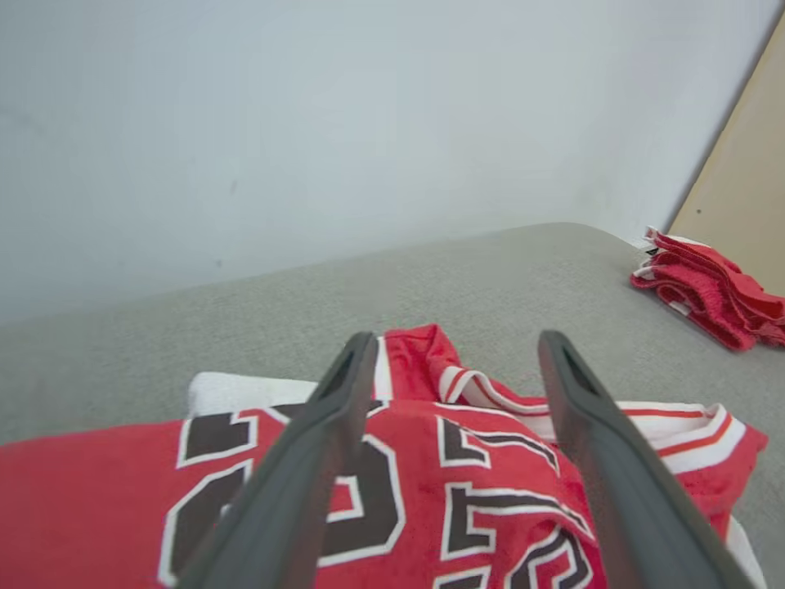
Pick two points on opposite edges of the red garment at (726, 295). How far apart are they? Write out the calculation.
Real size ≈ 6.2 cm
Endpoints: (706, 330), (741, 272)
Size in pixels = √((741 - 706)² + (330 - 272)²) = 68 px
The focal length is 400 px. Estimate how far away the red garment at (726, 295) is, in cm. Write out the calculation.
Depth = focal length · real size / size in pixels = 400 · 6.2 / 68 = 36.5 cm
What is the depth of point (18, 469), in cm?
12.5
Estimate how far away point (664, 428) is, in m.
0.187
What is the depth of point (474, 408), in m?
0.169
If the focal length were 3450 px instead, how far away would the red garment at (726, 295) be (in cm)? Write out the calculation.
Depth = focal length · real size / size in pixels = 3450 · 6.2 / 68 = 314.6 cm
